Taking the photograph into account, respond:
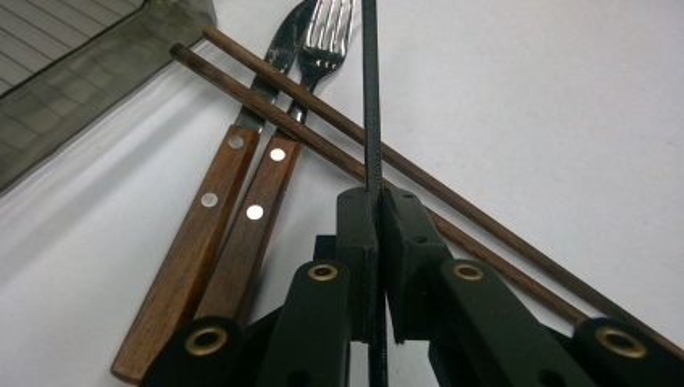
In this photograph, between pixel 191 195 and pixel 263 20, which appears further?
pixel 263 20

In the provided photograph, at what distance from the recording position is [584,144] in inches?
6.89

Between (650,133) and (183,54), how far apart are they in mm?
239

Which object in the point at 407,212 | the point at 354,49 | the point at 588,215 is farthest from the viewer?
the point at 354,49

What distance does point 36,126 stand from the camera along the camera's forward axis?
0.132 metres

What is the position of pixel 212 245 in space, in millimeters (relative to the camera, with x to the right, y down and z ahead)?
(-47, 19, 125)

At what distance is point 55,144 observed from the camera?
5.63 inches

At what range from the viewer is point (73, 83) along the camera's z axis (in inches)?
5.35

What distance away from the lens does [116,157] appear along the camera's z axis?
5.87 inches

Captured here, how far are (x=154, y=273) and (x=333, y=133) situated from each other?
9.4 centimetres

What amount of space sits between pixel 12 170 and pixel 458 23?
231mm

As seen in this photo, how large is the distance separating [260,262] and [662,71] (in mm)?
251

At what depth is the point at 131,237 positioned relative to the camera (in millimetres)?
134

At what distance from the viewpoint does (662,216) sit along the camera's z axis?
15.9 centimetres

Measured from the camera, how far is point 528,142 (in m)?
0.172

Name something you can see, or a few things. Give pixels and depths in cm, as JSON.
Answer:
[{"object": "wood-handled knife", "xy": [210, 212], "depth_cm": 13.0}, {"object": "thin black chopstick", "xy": [368, 89], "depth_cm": 11.2}]

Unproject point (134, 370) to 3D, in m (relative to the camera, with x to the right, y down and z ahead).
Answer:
(-0.063, 0.053, 0.105)

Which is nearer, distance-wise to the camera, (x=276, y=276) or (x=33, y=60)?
(x=276, y=276)
